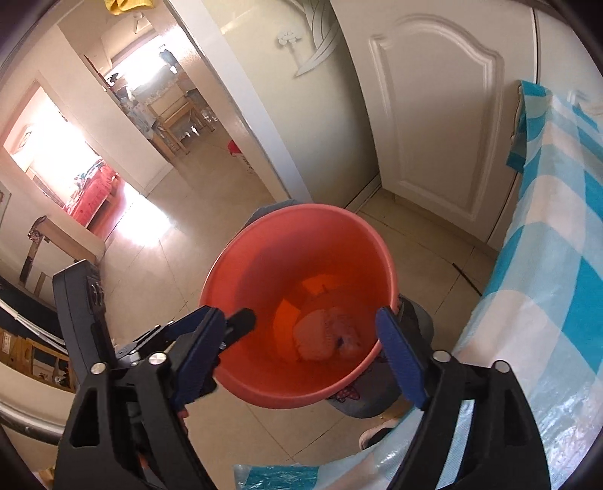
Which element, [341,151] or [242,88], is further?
[341,151]

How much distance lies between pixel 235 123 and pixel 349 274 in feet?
1.37

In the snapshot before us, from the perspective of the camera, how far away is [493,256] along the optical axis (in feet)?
1.81

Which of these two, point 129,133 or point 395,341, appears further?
point 129,133

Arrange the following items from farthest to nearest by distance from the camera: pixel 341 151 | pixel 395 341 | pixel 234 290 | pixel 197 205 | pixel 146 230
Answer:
1. pixel 146 230
2. pixel 197 205
3. pixel 341 151
4. pixel 234 290
5. pixel 395 341

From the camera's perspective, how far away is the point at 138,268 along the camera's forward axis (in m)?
1.32

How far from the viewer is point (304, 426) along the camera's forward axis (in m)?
0.55

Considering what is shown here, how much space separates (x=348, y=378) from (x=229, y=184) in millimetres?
1367

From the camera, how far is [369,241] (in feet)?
0.76

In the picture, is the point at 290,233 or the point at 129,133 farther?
the point at 129,133

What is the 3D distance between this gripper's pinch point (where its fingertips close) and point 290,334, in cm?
28.3

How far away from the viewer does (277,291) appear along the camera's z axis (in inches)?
15.16

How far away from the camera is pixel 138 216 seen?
178.8 centimetres

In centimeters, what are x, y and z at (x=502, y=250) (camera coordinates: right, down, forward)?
(15.3, 0.1, 12.9)

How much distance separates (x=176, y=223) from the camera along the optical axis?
137.7cm

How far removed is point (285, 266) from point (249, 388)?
206mm

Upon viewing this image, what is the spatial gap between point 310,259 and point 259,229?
0.367ft

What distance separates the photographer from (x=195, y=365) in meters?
0.07

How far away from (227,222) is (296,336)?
2.979 feet

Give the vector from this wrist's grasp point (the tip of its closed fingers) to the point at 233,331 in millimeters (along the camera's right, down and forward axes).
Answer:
(-48, 19, 16)

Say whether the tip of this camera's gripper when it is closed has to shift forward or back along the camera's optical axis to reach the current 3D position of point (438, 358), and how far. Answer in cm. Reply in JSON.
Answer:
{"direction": "back", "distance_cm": 6.1}

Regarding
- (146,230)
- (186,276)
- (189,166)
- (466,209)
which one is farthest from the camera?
(189,166)

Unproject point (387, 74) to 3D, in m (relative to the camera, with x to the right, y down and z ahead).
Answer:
(0.182, -0.377, 0.370)

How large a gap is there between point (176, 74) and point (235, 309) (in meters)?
2.31

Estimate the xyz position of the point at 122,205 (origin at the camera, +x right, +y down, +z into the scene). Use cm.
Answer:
(-227.4, -55.9, 223.6)

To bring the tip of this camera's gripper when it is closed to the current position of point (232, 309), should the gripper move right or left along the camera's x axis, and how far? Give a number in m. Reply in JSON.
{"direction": "left", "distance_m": 0.095}

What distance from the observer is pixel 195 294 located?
0.99 m
